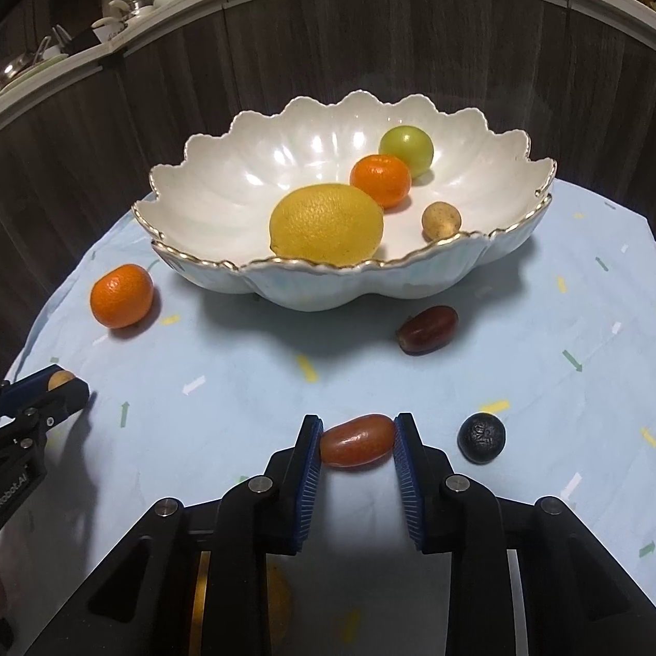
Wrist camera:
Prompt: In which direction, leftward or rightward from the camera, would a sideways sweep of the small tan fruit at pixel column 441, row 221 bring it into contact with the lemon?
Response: leftward

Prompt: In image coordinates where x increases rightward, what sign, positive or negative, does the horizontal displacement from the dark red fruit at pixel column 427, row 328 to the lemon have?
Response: negative

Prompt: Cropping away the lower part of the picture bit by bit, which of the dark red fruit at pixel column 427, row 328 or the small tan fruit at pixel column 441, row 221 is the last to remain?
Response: the small tan fruit

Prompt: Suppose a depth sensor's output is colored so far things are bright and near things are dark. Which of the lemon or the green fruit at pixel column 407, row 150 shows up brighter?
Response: the green fruit

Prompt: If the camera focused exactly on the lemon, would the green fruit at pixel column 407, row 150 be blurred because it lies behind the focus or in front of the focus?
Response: behind the focus

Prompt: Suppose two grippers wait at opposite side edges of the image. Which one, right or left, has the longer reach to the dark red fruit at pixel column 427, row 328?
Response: left

